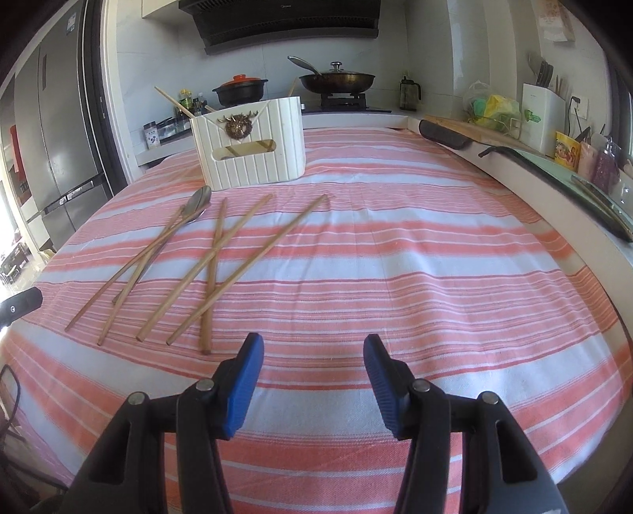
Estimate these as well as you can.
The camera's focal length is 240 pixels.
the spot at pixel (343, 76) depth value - 69.2 cm
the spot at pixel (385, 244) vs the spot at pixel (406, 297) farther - The spot at pixel (385, 244)
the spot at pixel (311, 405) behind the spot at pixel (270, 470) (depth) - 2.8 cm
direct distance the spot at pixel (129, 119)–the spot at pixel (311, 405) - 109.8 cm
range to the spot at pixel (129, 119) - 60.3 cm
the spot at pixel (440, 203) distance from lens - 25.8 cm
